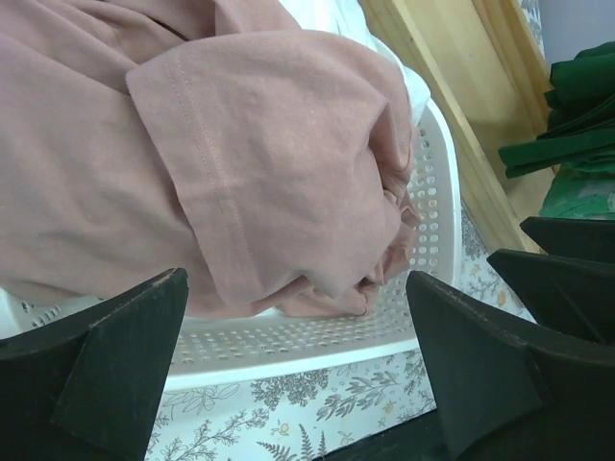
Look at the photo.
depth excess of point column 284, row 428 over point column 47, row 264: 16.3 cm
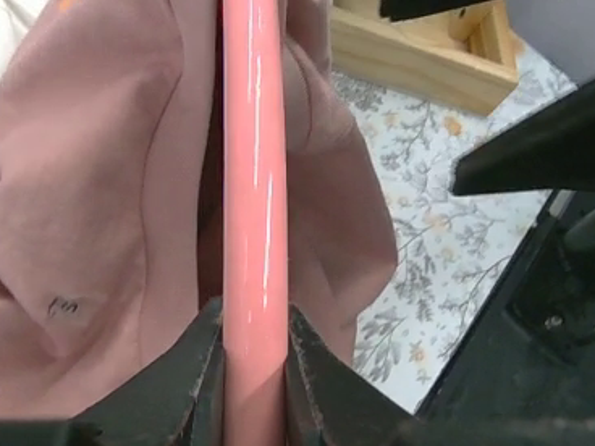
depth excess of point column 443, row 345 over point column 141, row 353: 24.1 cm
